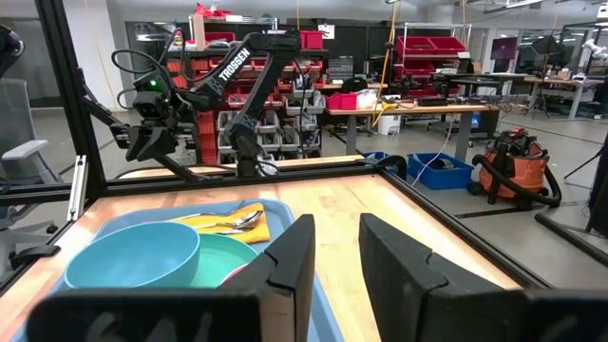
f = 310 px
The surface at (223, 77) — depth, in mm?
Around 714 millimetres
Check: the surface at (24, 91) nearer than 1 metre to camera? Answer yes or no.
No
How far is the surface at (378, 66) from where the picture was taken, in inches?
Around 184.4 inches
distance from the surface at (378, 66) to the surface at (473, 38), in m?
Around 1.669 metres
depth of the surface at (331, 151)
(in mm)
Around 3473 millimetres
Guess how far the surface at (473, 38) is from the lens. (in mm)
Around 4862 millimetres
